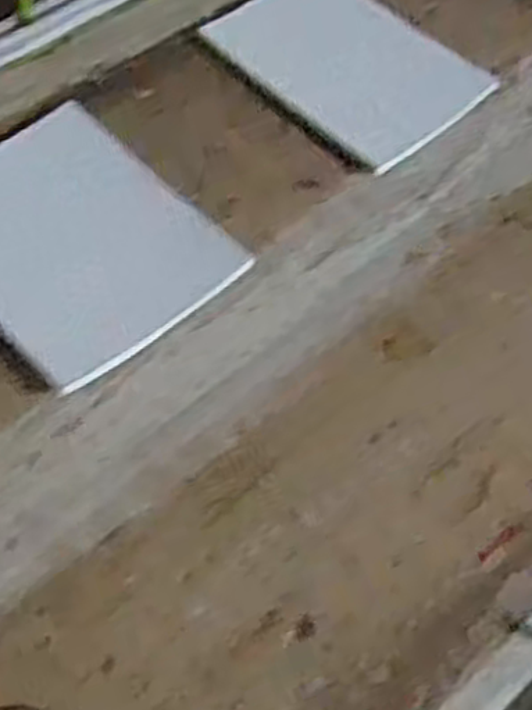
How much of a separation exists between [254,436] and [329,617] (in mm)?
172

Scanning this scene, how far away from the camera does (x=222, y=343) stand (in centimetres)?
87.1

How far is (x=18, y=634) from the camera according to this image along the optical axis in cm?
68.7

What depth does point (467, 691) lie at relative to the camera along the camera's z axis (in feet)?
2.339

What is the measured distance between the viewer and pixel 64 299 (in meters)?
0.842

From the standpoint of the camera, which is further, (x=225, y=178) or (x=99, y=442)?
(x=225, y=178)

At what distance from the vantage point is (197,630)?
702mm

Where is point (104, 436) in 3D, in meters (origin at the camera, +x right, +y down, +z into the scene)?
(-0.135, 0.069, 0.798)

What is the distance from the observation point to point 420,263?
94.3 centimetres

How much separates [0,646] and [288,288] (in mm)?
416

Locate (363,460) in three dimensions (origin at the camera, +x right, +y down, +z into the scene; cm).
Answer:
(8.0, 8.9, 82.2)

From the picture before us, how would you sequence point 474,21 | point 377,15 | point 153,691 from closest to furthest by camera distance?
1. point 153,691
2. point 377,15
3. point 474,21

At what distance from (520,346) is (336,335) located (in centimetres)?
16.1

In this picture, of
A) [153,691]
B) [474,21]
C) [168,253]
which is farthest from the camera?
[474,21]

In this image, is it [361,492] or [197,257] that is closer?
[361,492]

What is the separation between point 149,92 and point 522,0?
19.05 inches

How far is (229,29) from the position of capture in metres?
1.049

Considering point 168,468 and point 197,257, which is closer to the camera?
point 168,468

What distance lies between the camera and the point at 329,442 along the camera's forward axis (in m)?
0.831

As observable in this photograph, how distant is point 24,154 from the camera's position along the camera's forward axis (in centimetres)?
88.6

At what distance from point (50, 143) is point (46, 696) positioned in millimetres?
504

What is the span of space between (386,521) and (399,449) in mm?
71

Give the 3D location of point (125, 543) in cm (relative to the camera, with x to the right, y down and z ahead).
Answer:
(-10.9, 14.7, 74.2)
